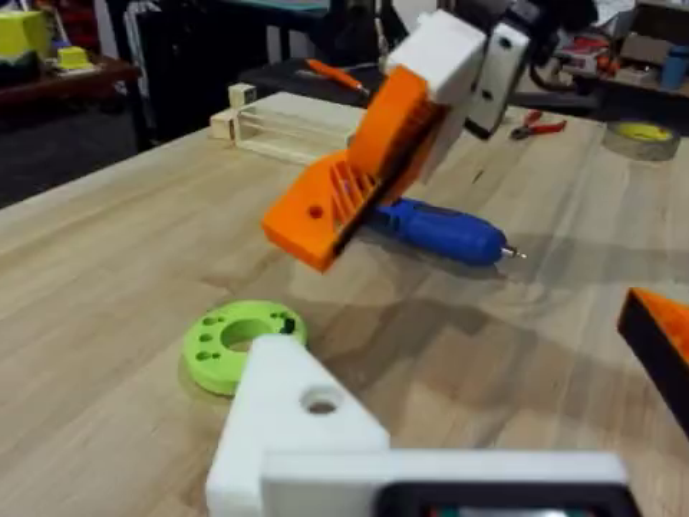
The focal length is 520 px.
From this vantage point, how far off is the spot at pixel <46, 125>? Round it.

It's about 337 cm away.

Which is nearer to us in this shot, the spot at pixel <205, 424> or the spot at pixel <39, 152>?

Should be the spot at pixel <205, 424>.

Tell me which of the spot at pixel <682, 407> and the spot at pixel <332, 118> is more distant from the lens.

The spot at pixel <332, 118>, it's more distant.

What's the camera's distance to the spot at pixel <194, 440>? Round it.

The depth is 34 cm.

